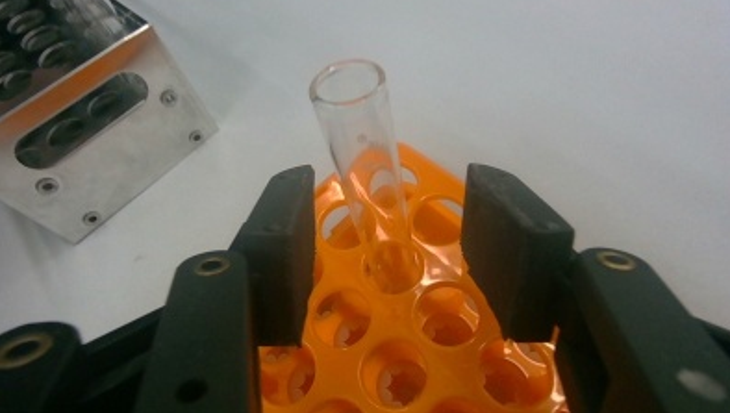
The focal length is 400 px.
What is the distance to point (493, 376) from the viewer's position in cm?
11.1

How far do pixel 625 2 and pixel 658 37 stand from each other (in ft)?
0.12

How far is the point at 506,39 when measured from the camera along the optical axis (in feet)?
0.80

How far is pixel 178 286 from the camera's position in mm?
66

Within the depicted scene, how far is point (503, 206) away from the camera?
0.272ft

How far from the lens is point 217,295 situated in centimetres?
6.4

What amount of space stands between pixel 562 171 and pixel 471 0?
14.6 cm

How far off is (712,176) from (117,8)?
28.5cm

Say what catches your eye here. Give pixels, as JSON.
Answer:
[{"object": "clear glass test tube", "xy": [362, 165]}]

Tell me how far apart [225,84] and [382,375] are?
22.1 cm

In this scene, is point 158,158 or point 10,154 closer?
point 10,154

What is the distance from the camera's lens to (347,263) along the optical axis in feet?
0.43

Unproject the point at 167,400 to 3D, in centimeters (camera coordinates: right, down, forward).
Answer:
(-2.3, 2.3, 4.6)

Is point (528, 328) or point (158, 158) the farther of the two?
point (158, 158)

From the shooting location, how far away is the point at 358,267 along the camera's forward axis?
0.427 feet

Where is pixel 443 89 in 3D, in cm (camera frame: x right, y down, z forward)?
(4.5, -6.7, 23.2)

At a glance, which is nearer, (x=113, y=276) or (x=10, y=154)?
(x=10, y=154)

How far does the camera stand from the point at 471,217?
0.10 meters
